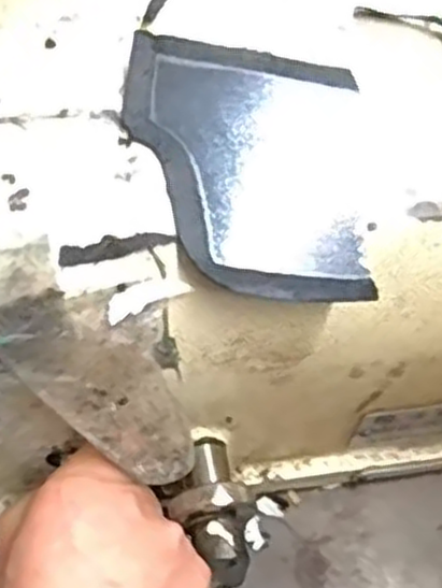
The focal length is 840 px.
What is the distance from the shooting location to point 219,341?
29.7cm

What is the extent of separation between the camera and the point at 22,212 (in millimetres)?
287

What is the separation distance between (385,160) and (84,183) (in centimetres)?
11.0

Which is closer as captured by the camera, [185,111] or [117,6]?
[185,111]

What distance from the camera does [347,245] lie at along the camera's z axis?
293 millimetres

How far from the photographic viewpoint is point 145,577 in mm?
280

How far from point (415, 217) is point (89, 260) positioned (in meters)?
0.12

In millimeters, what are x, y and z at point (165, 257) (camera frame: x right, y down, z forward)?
(-19, -12, 286)

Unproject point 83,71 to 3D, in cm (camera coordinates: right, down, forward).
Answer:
(-5.4, -8.7, 32.8)

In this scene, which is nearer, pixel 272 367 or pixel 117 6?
pixel 272 367

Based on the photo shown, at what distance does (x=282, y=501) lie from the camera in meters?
0.38

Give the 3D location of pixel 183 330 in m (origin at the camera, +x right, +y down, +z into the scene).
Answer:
(-0.013, 0.013, 0.292)

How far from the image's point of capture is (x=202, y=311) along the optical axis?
0.29m

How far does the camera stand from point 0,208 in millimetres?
286

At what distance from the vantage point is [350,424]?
35.6 cm

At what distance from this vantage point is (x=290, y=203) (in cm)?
29.8

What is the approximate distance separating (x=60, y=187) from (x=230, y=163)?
0.06 m

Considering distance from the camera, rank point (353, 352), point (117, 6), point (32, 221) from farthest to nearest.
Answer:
1. point (117, 6)
2. point (353, 352)
3. point (32, 221)

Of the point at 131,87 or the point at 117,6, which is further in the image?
the point at 117,6

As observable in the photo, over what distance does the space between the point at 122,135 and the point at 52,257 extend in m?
0.06

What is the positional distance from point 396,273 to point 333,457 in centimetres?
11.1

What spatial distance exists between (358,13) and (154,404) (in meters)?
0.19

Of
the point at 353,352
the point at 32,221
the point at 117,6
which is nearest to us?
the point at 32,221
